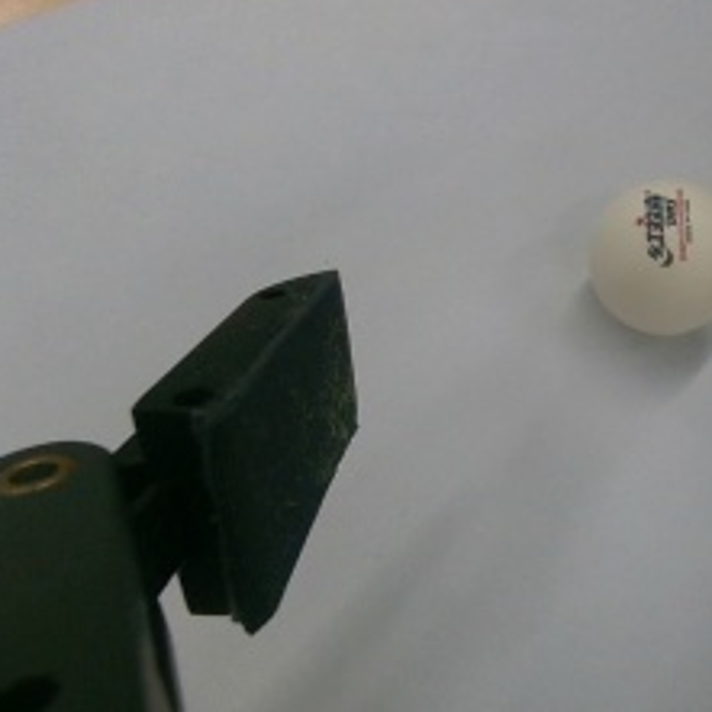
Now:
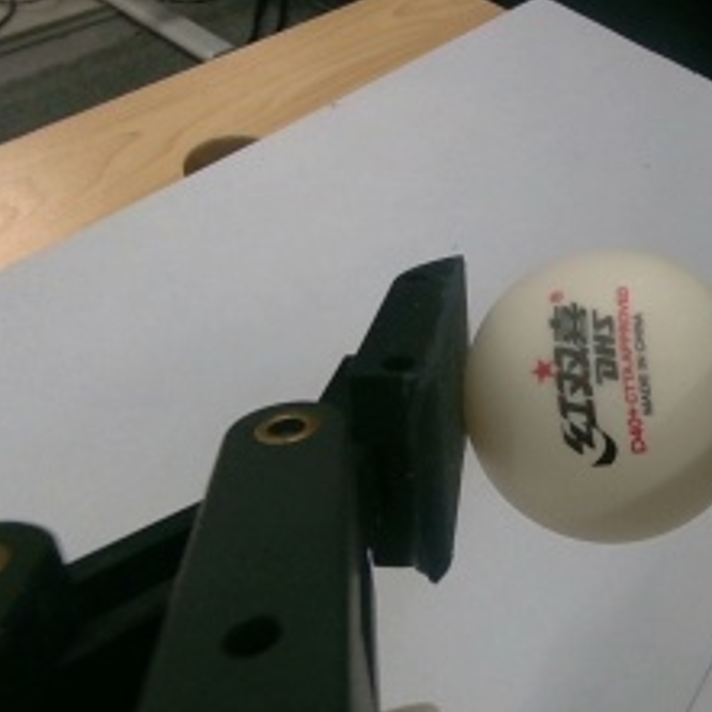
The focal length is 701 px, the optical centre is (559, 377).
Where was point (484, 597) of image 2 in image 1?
[617, 497]
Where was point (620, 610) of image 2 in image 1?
out of view
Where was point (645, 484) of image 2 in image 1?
moved
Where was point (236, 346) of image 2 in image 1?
[307, 150]
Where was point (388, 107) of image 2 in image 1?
out of view
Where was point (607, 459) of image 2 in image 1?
moved
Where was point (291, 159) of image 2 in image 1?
out of view
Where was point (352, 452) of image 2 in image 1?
on the gripper
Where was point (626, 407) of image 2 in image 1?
moved
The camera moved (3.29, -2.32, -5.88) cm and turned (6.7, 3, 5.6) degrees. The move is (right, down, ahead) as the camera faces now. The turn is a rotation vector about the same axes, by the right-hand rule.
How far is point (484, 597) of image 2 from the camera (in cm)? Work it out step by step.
Match in image 1: (617, 497)
Lens distortion: small
Without the rotation = (617, 497) rotated by (-6.7, -3, -5.6) degrees = (597, 578)
Disparity in x = 597 - 484 = 113 px
Pixels from centre = 597 - 559 = 38 px
Depth = (focal length * move right - pixels from centre * move ahead) / disparity = (701 * 3.29 - 38 * (-5.88)) / 113 = (2306.29 - (-223.44)) / 113 = 2529.73 / 113 = 22.4 cm
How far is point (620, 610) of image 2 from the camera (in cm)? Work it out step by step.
Match in image 1: out of view, so can't triangulate
Depth ~ 23.0 cm
